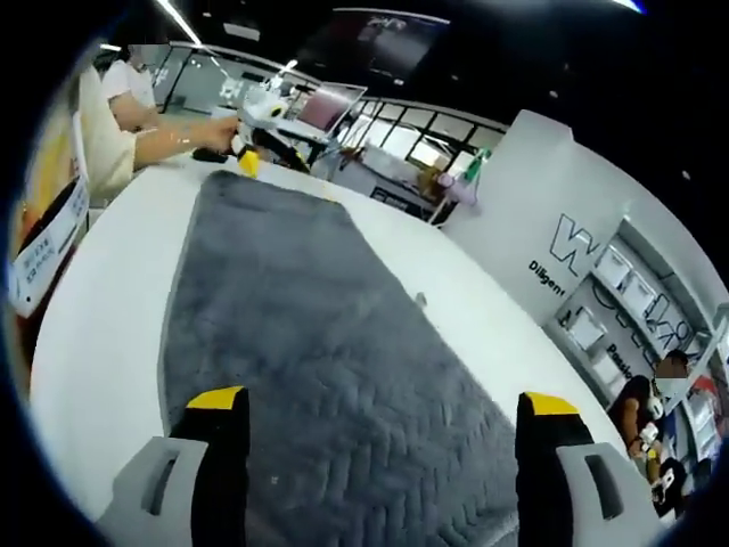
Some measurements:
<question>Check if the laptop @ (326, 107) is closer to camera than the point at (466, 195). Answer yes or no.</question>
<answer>Yes</answer>
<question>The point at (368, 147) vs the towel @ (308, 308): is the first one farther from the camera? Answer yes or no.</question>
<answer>Yes</answer>
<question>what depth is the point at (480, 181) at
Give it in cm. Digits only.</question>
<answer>249.2</answer>
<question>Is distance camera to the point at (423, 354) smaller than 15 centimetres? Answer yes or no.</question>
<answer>No</answer>
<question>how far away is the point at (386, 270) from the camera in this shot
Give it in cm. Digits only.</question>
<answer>39.1</answer>
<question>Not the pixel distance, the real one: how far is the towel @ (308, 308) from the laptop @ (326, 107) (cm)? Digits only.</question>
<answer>88.7</answer>
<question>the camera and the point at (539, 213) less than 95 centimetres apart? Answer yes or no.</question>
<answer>No</answer>
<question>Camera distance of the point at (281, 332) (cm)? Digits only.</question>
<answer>18.3</answer>
